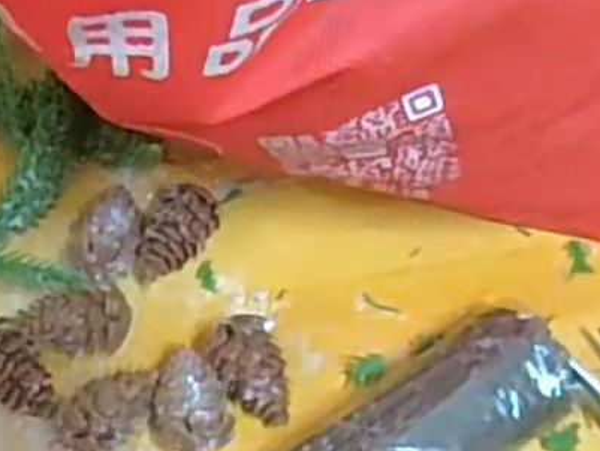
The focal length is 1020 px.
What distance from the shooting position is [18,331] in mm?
312

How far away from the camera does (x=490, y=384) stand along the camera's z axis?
307mm

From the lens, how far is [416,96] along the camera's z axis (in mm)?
270

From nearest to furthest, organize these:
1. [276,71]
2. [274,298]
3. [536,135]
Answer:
[276,71]
[536,135]
[274,298]

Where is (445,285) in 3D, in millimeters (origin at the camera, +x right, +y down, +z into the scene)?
(48, 20, 351)

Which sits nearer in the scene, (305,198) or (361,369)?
(361,369)

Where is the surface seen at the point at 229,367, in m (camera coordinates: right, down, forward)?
(-0.022, 0.044, 0.312)

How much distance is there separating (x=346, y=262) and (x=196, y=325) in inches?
2.25

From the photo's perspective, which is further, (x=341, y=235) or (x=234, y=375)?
(x=341, y=235)

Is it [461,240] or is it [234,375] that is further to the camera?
[461,240]

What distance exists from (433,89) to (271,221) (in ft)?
0.345

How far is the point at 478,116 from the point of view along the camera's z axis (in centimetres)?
28.6

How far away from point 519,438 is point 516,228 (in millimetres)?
82

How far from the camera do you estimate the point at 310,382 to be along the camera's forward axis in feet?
1.073

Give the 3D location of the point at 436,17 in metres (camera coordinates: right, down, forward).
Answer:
(0.033, -0.051, 0.257)

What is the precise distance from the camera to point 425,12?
0.254m

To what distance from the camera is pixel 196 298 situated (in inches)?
13.42

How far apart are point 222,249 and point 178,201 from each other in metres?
0.027

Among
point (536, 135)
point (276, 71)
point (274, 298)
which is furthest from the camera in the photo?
point (274, 298)

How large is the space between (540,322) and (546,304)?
0.095 feet

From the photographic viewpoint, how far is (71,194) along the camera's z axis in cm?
35.6

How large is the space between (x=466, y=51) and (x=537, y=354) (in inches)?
3.92

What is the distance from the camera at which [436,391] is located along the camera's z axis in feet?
0.996
